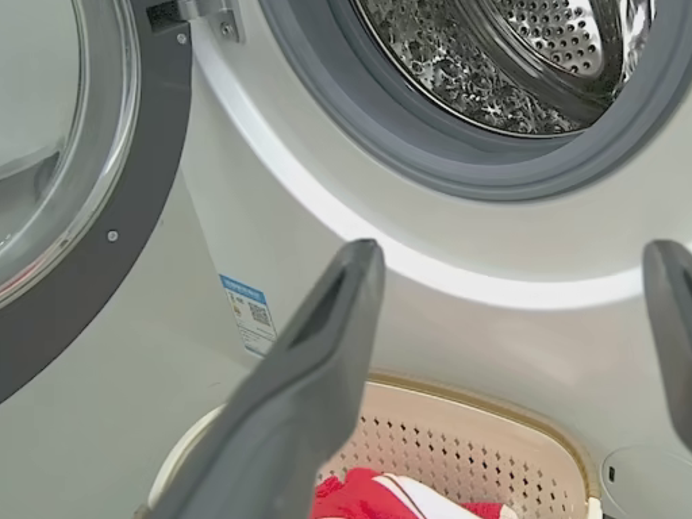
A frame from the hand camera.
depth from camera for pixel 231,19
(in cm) 49 centimeters
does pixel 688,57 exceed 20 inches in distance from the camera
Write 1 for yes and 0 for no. 0
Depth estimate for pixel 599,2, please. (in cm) 66 centimeters
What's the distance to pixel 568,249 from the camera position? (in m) 0.41 meters
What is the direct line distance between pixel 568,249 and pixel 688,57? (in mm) 145 millimeters
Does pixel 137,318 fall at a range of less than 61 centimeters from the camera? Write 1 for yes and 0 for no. 0
